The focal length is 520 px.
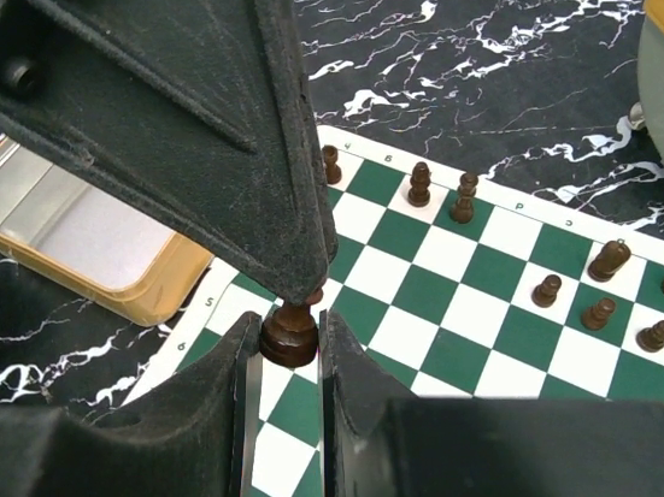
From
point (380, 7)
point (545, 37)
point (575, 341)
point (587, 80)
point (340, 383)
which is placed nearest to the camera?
point (340, 383)

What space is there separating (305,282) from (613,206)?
0.36 m

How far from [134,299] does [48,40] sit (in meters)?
0.26

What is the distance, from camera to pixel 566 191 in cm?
40.9

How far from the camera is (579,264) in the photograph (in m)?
0.38

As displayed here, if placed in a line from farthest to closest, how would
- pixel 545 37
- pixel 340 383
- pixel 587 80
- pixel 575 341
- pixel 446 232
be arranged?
pixel 545 37 → pixel 587 80 → pixel 446 232 → pixel 575 341 → pixel 340 383

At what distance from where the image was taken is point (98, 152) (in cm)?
10.4

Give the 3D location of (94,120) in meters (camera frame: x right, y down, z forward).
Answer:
(-0.047, -0.025, 0.103)

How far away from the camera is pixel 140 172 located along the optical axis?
0.352ft

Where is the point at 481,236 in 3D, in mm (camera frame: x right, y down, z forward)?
(111, -9, 392)

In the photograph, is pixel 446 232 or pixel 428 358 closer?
pixel 428 358

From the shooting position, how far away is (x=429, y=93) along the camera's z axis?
47.0 centimetres

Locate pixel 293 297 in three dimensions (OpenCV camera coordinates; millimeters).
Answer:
(-9, 11, 119)

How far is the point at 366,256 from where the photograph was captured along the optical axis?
390mm

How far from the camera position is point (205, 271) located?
1.288 ft

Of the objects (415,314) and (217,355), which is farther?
(415,314)

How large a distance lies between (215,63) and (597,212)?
369mm

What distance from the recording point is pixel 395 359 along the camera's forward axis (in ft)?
1.15

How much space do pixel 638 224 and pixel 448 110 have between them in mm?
175

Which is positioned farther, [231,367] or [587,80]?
[587,80]

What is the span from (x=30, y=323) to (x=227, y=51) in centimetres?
36.1

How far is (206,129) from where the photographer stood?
10.6 centimetres
